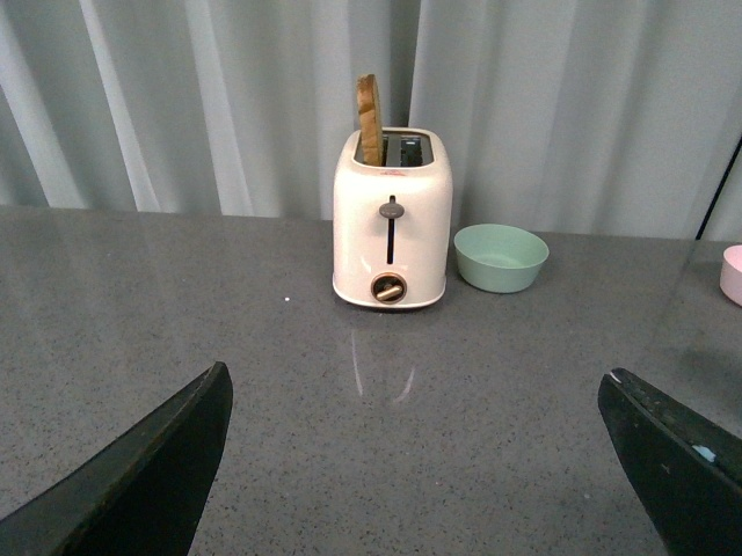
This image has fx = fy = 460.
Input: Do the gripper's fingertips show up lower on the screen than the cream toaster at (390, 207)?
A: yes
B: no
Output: A
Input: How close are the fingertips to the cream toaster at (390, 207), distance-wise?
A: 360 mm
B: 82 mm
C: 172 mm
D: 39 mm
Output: A
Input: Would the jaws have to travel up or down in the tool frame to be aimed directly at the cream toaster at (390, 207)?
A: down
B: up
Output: A
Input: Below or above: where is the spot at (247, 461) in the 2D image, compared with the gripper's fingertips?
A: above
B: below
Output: B
